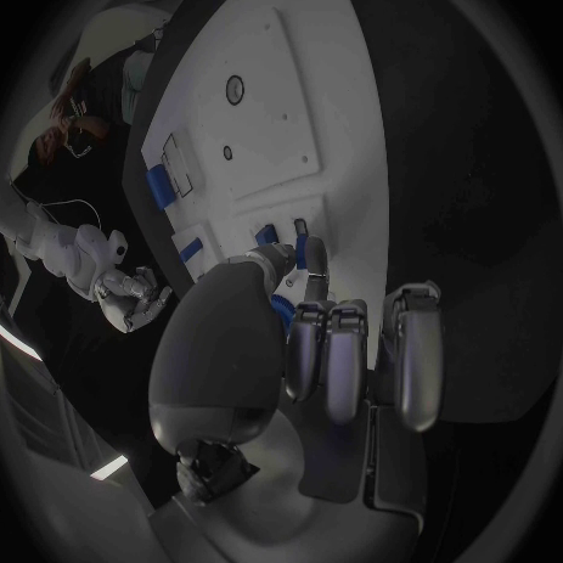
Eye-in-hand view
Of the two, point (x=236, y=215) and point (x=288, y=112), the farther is point (x=236, y=215).
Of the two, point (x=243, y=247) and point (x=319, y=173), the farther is point (x=243, y=247).
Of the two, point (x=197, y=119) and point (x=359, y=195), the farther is point (x=197, y=119).
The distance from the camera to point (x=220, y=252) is 10.0in.
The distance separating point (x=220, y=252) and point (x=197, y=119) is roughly 6.2in.
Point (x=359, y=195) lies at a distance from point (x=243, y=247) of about 5.7in.
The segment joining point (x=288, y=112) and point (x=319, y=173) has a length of 1.8in.
